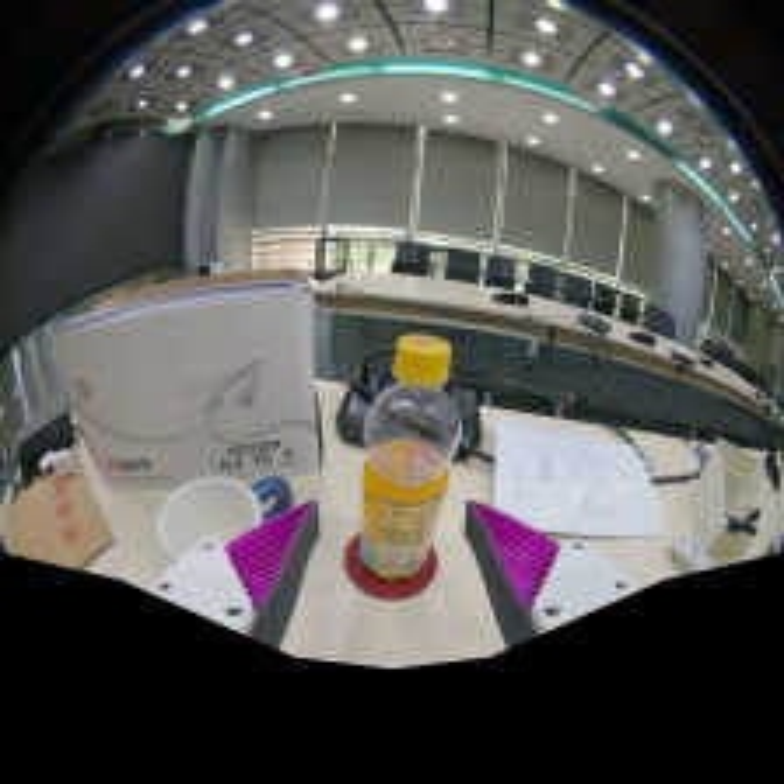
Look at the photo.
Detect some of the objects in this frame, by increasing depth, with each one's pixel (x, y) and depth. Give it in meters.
orange juice bottle: [411, 432]; 0.161 m
white cardboard box: [169, 390]; 0.234 m
red round coaster: [369, 582]; 0.236 m
white mug: [218, 509]; 0.237 m
white paper sheet: [568, 484]; 0.348 m
black office chair: [540, 278]; 4.087 m
black office chair: [460, 264]; 4.171 m
black office chair: [411, 257]; 4.187 m
black office chair: [575, 292]; 4.250 m
black office chair: [502, 271]; 4.352 m
black office chair: [628, 306]; 4.514 m
black office chair: [603, 299]; 4.554 m

